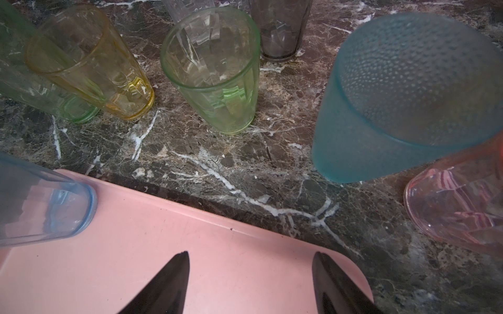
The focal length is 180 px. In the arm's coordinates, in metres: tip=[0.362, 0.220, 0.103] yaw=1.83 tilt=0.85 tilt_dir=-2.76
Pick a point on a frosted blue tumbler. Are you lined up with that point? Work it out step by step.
Frosted blue tumbler: pixel (48, 205)
Going straight down, the gripper lands at: (260, 251)
Gap right in the image ~ -0.188 m
Gap up in the image ~ 0.039 m
Image right, in the arm's axes = (cos(yaw), sin(yaw)) = (cos(1.83), sin(1.83)) = (-0.256, 0.967)
Image up, in the arm's axes = (-sin(yaw), cos(yaw)) = (-0.967, -0.256)
Move = gap right * image right + gap up * image up = -0.188 * (-0.256, 0.967) + 0.039 * (-0.967, -0.256) = (0.010, -0.192) m
New position = tip + move = (0.362, 0.220) + (0.010, -0.192) = (0.372, 0.028) m
Length of the move = sqrt(0.010**2 + (-0.192)**2) = 0.192 m
Lined up (within 0.02 m)? 0.192 >= 0.02, so no
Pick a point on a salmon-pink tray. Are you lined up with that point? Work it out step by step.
Salmon-pink tray: pixel (82, 274)
Going straight down, the gripper lands at: (260, 251)
Gap right in the image ~ -0.190 m
Gap up in the image ~ -0.021 m
Image right, in the arm's axes = (cos(yaw), sin(yaw)) = (cos(1.83), sin(1.83)) = (-0.256, 0.967)
Image up, in the arm's axes = (-sin(yaw), cos(yaw)) = (-0.967, -0.256)
Move = gap right * image right + gap up * image up = -0.190 * (-0.256, 0.967) + (-0.021) * (-0.967, -0.256) = (0.069, -0.178) m
New position = tip + move = (0.362, 0.220) + (0.069, -0.178) = (0.431, 0.042) m
Length of the move = sqrt(0.069**2 + (-0.178)**2) = 0.191 m
Lined up (within 0.02 m)? 0.191 >= 0.02, so no
